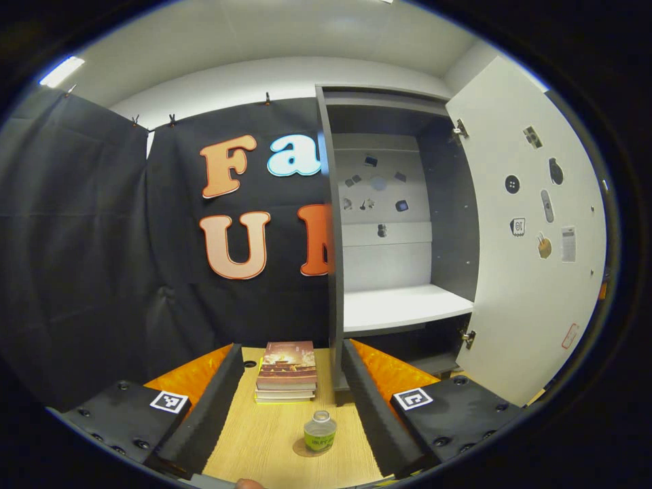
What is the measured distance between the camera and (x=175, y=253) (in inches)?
34.15

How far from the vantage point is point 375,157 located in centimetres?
71.0

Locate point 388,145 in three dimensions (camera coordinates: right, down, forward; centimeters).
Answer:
(24.8, -41.2, 70.9)

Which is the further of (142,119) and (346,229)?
(142,119)

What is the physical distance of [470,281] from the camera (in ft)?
1.574

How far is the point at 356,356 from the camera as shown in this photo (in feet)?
0.411

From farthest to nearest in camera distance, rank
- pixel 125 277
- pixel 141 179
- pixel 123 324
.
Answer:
pixel 141 179 → pixel 125 277 → pixel 123 324

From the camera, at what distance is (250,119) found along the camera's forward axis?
2.943 ft

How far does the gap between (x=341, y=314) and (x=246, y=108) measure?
1195 millimetres

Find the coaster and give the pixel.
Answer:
[300, 448]

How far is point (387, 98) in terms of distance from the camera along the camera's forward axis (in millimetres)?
437

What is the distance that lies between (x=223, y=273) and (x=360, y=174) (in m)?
0.721

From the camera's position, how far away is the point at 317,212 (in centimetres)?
84.0

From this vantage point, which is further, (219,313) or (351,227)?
(219,313)

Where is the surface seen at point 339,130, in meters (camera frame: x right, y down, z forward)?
(0.065, -0.452, 0.668)

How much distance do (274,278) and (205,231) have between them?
39.4 cm

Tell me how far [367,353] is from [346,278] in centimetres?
57.8

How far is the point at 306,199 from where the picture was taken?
86.9 cm
